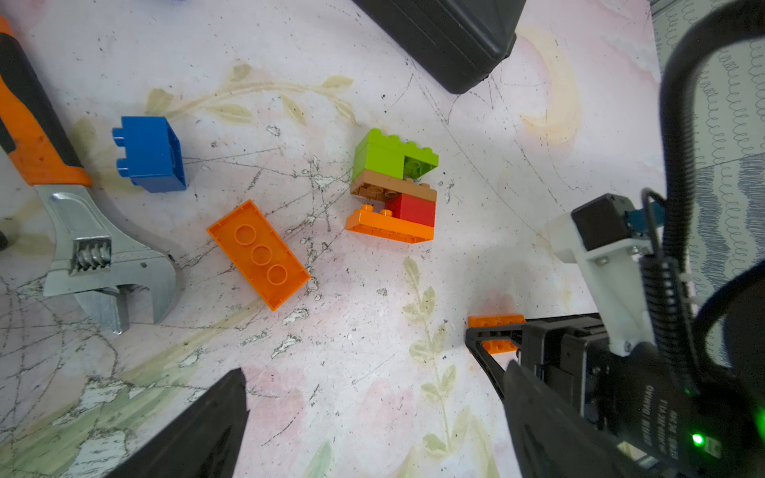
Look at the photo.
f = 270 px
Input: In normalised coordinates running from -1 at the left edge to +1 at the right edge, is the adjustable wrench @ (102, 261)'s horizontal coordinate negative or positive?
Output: negative
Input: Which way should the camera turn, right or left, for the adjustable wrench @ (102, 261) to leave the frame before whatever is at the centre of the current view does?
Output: right
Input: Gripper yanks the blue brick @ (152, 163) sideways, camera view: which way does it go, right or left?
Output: right
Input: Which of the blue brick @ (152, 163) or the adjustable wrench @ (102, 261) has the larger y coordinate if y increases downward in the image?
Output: the adjustable wrench
